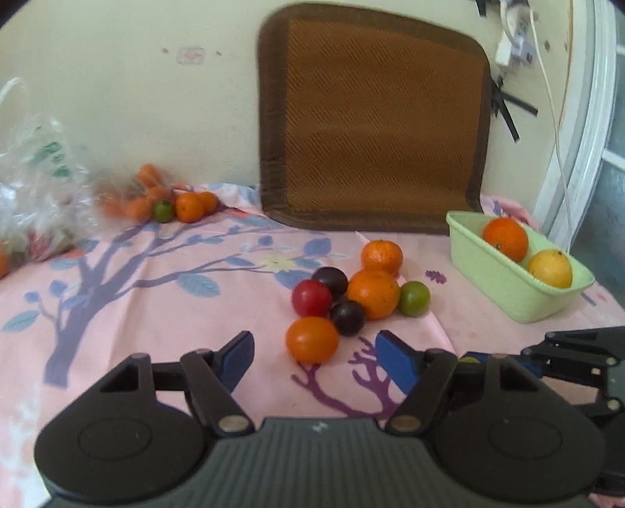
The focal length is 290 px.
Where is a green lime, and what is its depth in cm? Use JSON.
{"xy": [415, 293], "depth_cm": 21.9}
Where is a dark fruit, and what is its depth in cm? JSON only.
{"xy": [348, 316], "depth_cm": 19.4}
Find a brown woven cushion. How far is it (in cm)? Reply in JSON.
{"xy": [376, 104], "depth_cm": 36.5}
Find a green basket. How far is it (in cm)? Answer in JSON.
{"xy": [526, 299], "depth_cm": 21.7}
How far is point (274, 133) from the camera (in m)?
0.368
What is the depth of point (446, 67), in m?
0.338
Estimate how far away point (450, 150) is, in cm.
41.8
